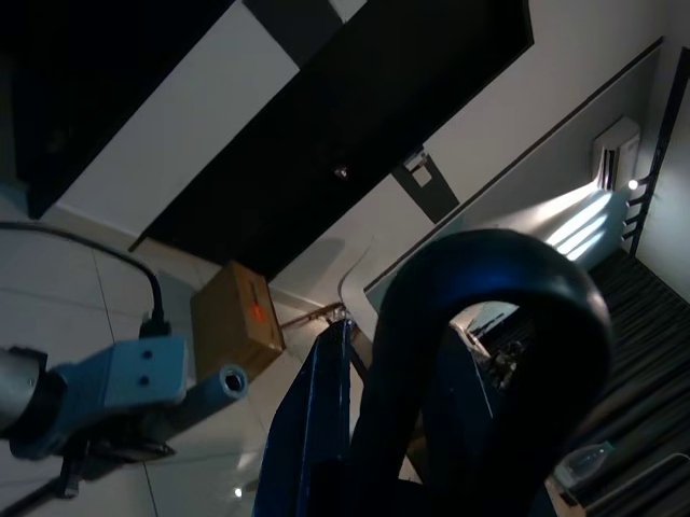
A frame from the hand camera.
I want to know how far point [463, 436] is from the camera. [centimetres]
about 7.2 cm
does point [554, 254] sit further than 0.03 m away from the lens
yep
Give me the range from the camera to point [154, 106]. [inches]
about 53.4 in
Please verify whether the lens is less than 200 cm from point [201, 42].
yep
